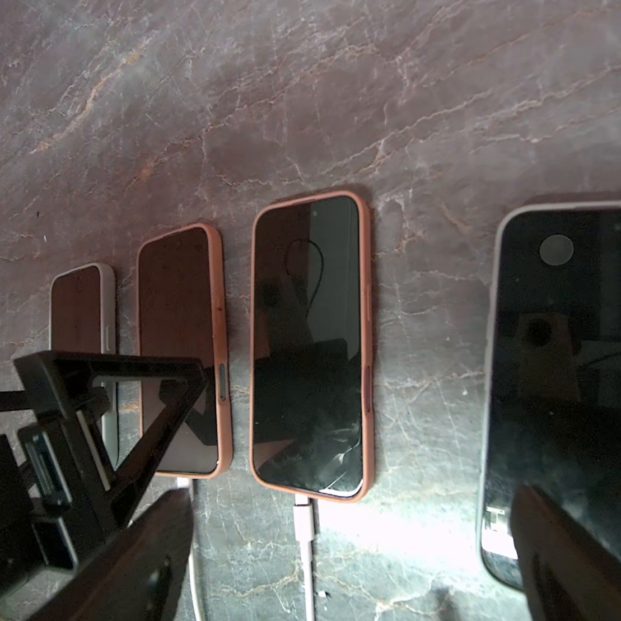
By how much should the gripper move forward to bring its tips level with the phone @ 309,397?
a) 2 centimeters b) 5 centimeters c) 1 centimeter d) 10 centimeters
d
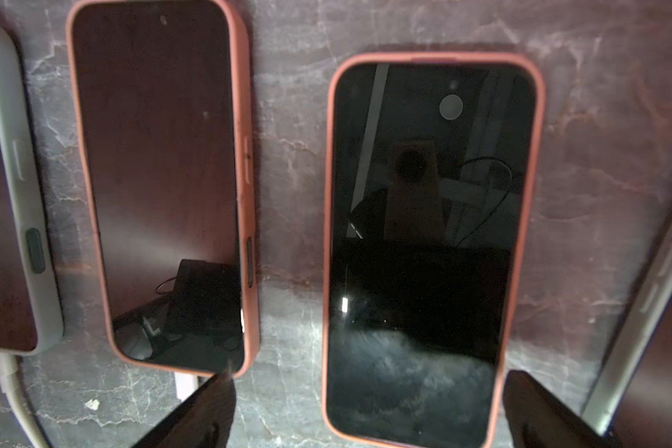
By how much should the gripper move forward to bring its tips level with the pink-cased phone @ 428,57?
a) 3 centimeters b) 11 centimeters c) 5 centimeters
c
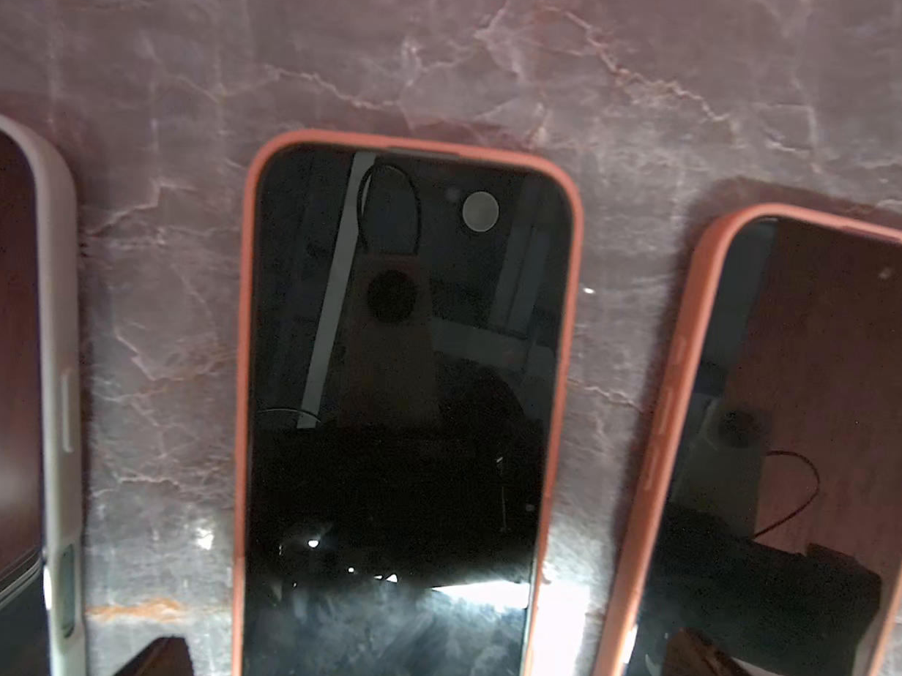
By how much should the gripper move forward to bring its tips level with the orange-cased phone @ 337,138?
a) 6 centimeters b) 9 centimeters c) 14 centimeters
a
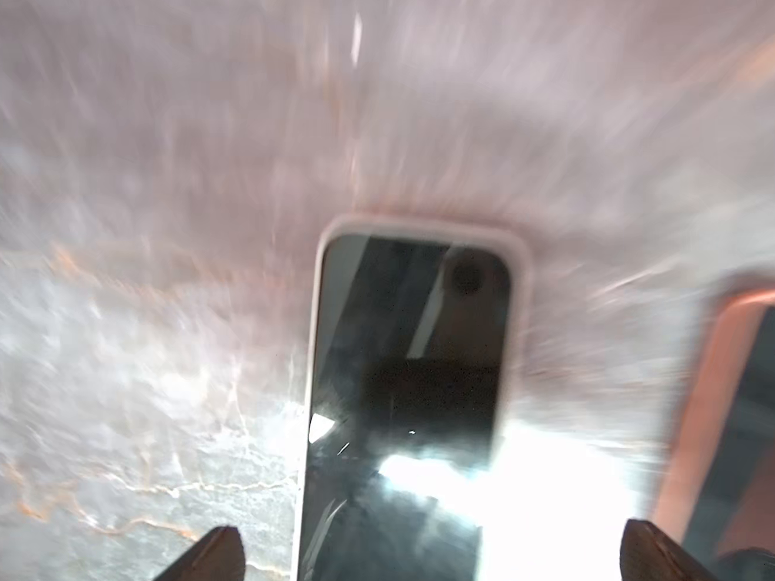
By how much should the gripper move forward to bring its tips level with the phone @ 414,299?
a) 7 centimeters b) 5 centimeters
a
